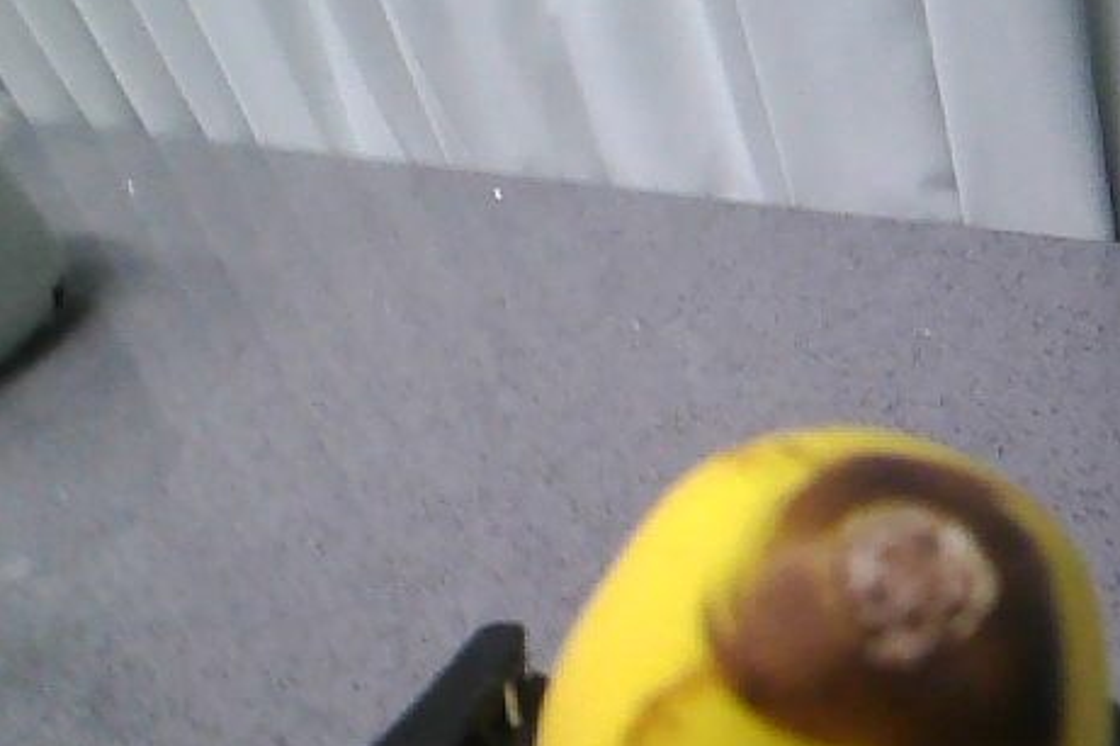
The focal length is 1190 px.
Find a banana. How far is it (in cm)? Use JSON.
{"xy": [824, 722], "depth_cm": 6.8}
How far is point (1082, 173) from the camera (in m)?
0.60
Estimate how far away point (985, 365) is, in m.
0.56
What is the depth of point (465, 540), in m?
0.54
